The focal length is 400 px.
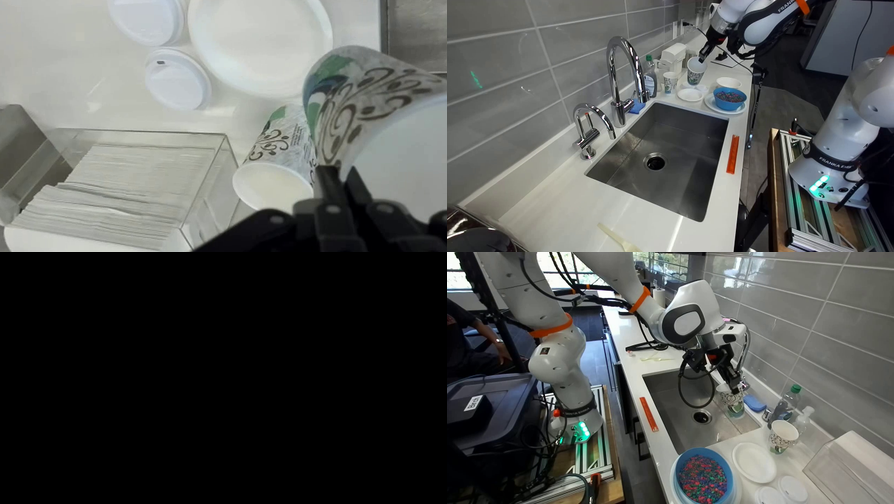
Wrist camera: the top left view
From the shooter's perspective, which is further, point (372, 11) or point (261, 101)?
point (261, 101)

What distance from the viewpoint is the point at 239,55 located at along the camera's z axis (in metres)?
0.450

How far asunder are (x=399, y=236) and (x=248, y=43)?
0.353 m

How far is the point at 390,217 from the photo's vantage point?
4.64 inches

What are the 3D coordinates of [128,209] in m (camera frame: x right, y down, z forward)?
(-0.120, 0.107, 0.520)

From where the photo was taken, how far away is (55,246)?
514 millimetres

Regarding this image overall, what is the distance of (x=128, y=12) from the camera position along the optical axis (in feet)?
1.482

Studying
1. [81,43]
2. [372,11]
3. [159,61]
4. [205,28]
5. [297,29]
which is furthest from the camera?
[81,43]

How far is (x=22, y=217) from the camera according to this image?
565mm

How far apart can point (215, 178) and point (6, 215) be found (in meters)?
0.350

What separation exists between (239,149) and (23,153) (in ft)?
1.198

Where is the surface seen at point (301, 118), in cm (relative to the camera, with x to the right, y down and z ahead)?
(9.0, -0.8, 45.2)

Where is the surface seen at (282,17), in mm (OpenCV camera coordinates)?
(59, -107, 399)

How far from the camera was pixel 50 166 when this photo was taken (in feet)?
2.328

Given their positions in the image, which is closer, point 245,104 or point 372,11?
point 372,11

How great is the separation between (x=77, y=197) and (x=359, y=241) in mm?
534

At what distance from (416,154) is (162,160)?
43.2cm

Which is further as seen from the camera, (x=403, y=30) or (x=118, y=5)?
(x=403, y=30)

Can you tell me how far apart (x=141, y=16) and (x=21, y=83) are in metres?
0.288

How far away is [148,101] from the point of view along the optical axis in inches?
22.26

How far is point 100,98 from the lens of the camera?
59.7 centimetres

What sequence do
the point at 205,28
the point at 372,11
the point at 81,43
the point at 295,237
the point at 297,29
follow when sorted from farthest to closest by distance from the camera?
the point at 81,43 > the point at 205,28 > the point at 297,29 > the point at 372,11 > the point at 295,237

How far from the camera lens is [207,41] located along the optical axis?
1.473 feet
